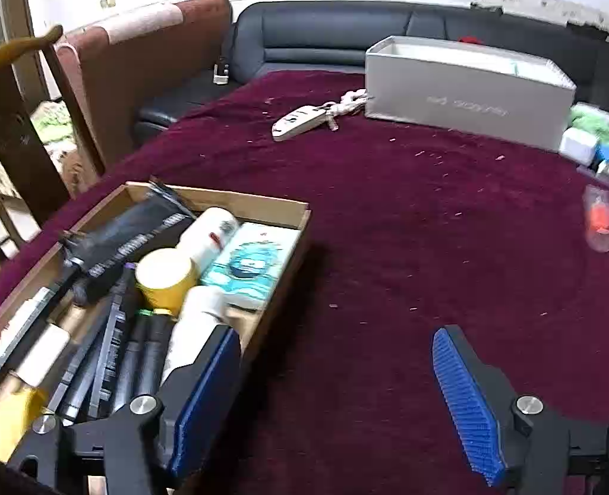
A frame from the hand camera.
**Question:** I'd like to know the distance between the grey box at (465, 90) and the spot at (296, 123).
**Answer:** 0.23 meters

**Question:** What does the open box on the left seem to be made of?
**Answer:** It seems to be made of cardboard.

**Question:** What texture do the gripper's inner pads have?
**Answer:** They have a fine, ridged or bumpy texture.

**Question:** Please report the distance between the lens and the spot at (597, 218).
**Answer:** 0.29 meters

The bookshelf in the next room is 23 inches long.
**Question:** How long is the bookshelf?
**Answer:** The bookshelf is 23 inches long.

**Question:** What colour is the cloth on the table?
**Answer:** Dark maroon.

